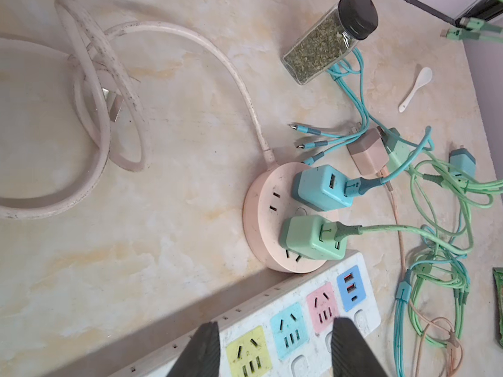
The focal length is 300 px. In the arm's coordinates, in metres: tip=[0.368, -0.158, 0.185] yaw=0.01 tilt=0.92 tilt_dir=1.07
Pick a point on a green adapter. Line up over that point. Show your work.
Green adapter: at (306, 238)
Where the gripper would land: (151, 297)
Error right in the image ≈ 0.100 m
Error up in the image ≈ 0.040 m
Image right, in the arm's axes = (cos(yaw), sin(yaw)) = (cos(0.01), sin(0.01)) = (1.000, 0.010)
Image up, in the arm's axes = (-sin(yaw), cos(yaw)) = (-0.010, 1.000)
Move = error right × image right + error up × image up = 0.100 × (1.000, 0.010) + 0.040 × (-0.010, 1.000) = (0.100, 0.041) m
Goal = tip + move = (0.368, -0.158) + (0.100, 0.041) = (0.468, -0.117) m
Distance to move = √(0.100² + 0.041²) = 0.108 m
Lined up to begin with (within 0.02 m)? 0.108 ≥ 0.02, so no
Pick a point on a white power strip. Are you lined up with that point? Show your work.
White power strip: at (276, 332)
Where the gripper would land: (151, 297)
Error right in the image ≈ 0.098 m
Error up in the image ≈ -0.029 m
Image right, in the arm's axes = (cos(yaw), sin(yaw)) = (cos(0.01), sin(0.01)) = (1.000, 0.010)
Image up, in the arm's axes = (-sin(yaw), cos(yaw)) = (-0.010, 1.000)
Move = error right × image right + error up × image up = 0.098 × (1.000, 0.010) + (-0.029) × (-0.010, 1.000) = (0.098, -0.028) m
Goal = tip + move = (0.368, -0.158) + (0.098, -0.028) = (0.466, -0.186) m
Distance to move = √(0.098² + (-0.028)²) = 0.102 m
Lined up (within 0.02 m)? 0.102 ≥ 0.02, so no
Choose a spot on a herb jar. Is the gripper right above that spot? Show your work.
Herb jar: at (348, 23)
Where the gripper would land: (151, 297)
Error right in the image ≈ 0.132 m
Error up in the image ≈ 0.226 m
Image right, in the arm's axes = (cos(yaw), sin(yaw)) = (cos(0.01), sin(0.01)) = (1.000, 0.010)
Image up, in the arm's axes = (-sin(yaw), cos(yaw)) = (-0.010, 1.000)
Move = error right × image right + error up × image up = 0.132 × (1.000, 0.010) + 0.226 × (-0.010, 1.000) = (0.130, 0.227) m
Goal = tip + move = (0.368, -0.158) + (0.130, 0.227) = (0.498, 0.069) m
Distance to move = √(0.130² + 0.227²) = 0.262 m
Lined up (within 0.02 m)? 0.262 ≥ 0.02, so no
